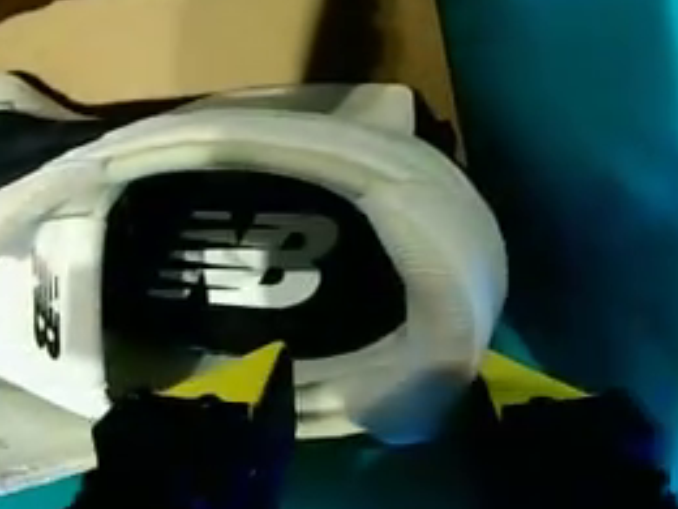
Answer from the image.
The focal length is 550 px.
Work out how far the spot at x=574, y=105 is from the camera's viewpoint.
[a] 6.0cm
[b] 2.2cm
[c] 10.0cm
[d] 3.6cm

[c] 10.0cm

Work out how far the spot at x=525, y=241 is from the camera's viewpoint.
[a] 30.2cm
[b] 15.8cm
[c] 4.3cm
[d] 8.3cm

[b] 15.8cm

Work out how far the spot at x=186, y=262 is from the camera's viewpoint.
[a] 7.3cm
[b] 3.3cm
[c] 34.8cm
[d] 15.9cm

[d] 15.9cm

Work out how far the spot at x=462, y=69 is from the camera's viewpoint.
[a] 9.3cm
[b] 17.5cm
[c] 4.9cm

[b] 17.5cm

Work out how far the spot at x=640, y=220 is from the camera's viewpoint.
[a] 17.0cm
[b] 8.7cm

[b] 8.7cm

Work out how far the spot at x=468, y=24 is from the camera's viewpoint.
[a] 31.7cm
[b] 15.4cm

[b] 15.4cm

